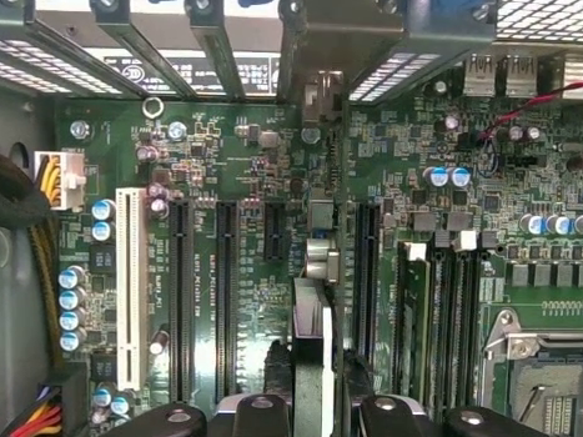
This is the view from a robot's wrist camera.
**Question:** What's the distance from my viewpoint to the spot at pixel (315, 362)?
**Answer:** 13.7 cm.

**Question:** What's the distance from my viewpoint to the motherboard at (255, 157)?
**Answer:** 21.6 cm.

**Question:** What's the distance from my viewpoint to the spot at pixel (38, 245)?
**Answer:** 20.5 cm.

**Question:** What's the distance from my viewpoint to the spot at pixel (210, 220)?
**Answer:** 21.8 cm.

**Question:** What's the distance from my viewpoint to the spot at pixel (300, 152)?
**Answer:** 21.7 cm.

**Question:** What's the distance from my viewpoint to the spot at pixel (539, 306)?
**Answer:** 22.7 cm.

